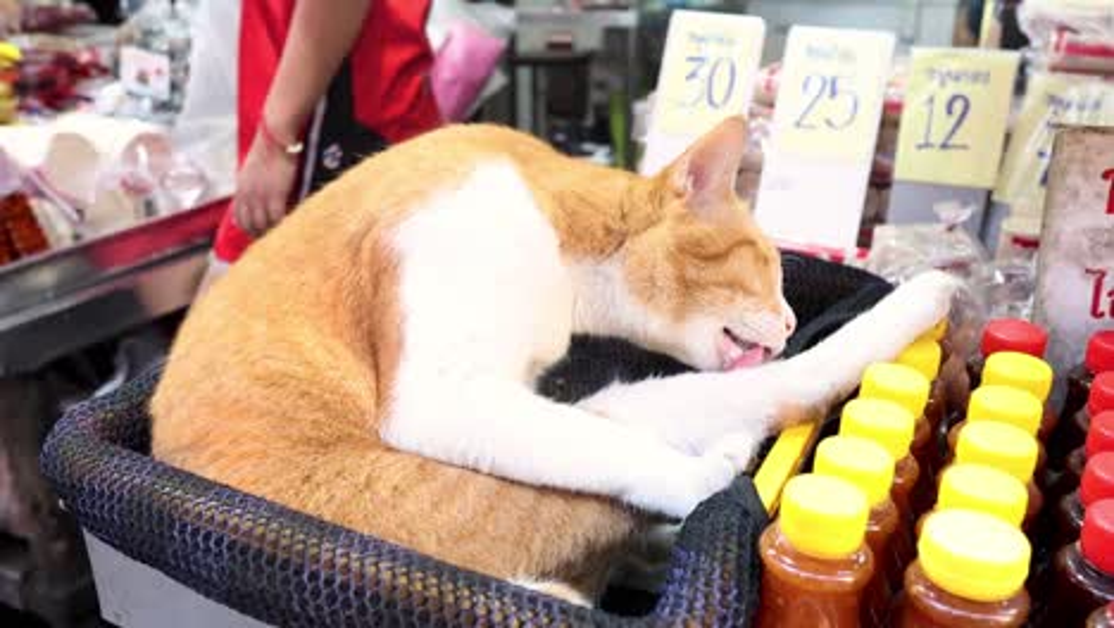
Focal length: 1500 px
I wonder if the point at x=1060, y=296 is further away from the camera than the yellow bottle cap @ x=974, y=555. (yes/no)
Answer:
Yes.
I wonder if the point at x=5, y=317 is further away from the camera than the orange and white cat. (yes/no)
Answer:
Yes.
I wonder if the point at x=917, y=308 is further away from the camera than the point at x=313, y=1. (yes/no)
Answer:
No.
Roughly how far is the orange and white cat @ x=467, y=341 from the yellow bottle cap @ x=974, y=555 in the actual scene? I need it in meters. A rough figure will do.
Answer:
~0.30 m.
